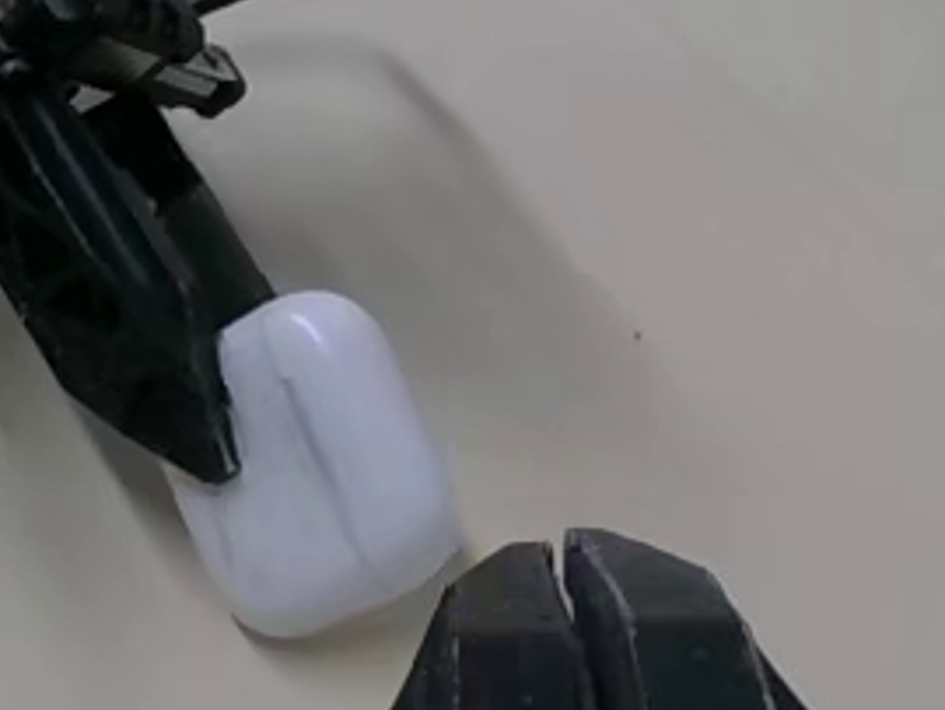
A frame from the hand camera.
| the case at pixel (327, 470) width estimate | 4.2 cm. |
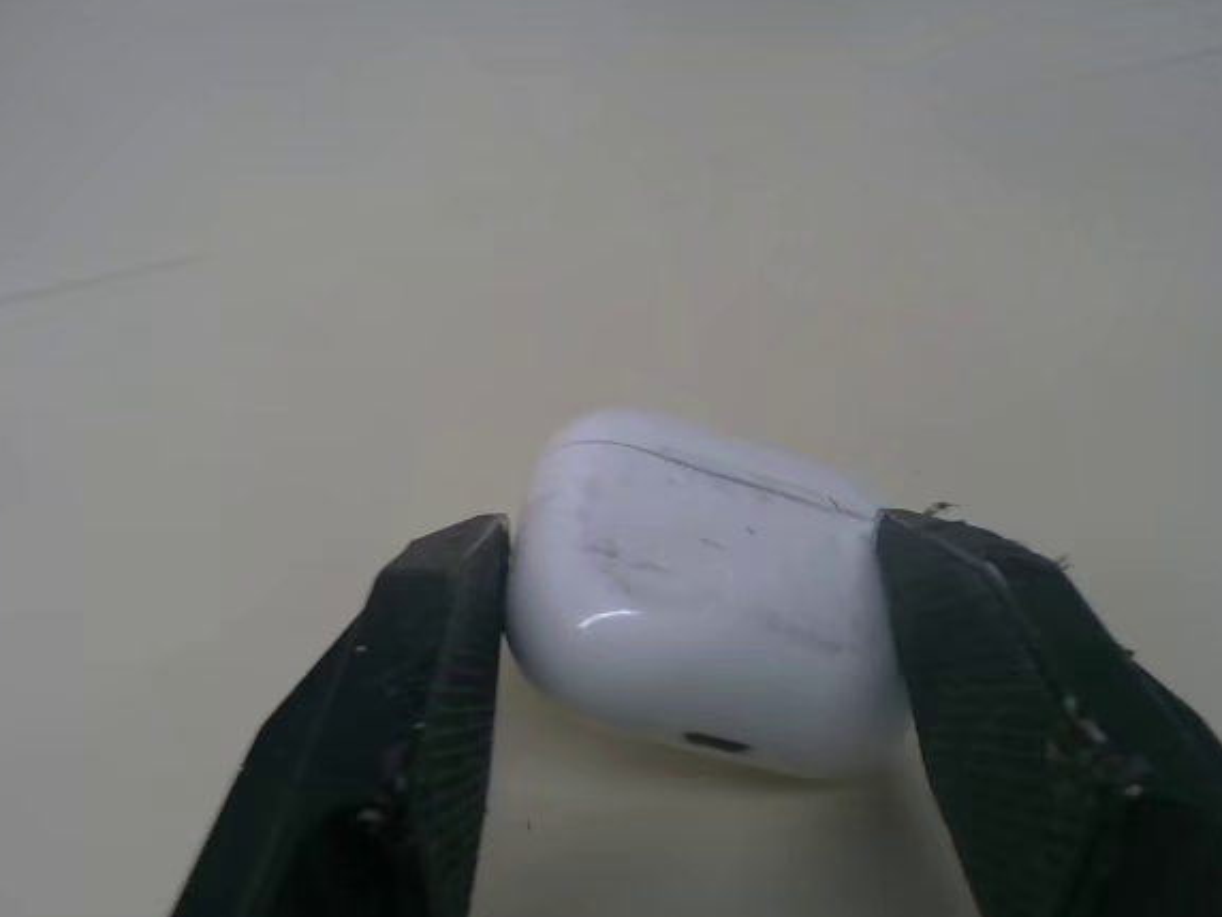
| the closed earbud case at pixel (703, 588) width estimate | 4.3 cm. |
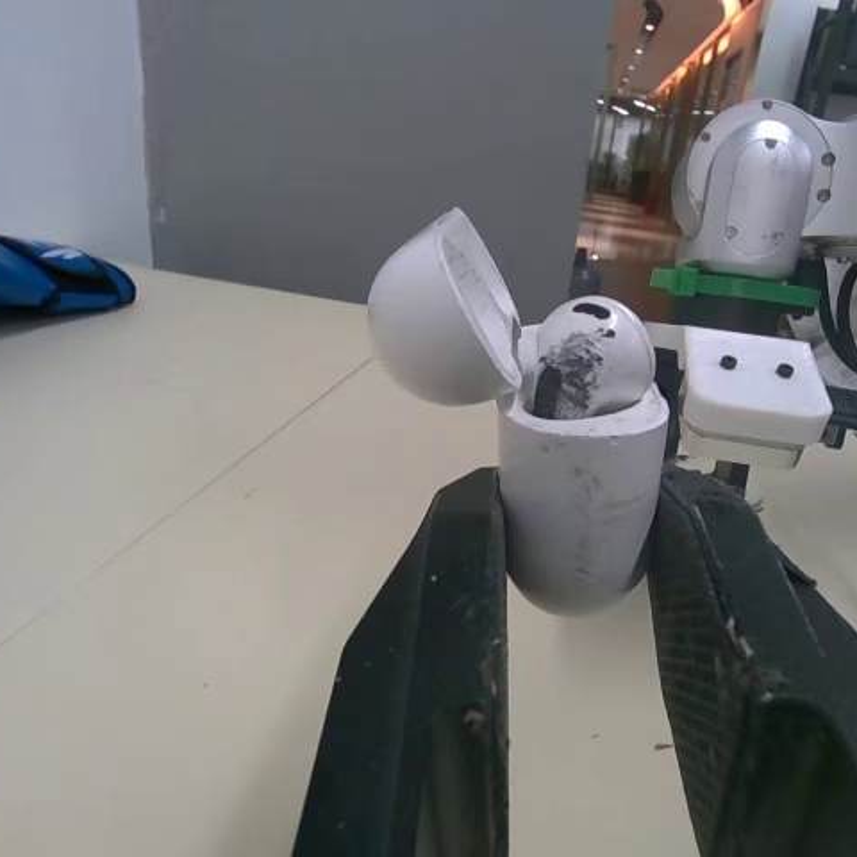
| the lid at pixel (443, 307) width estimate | 1.7 cm. |
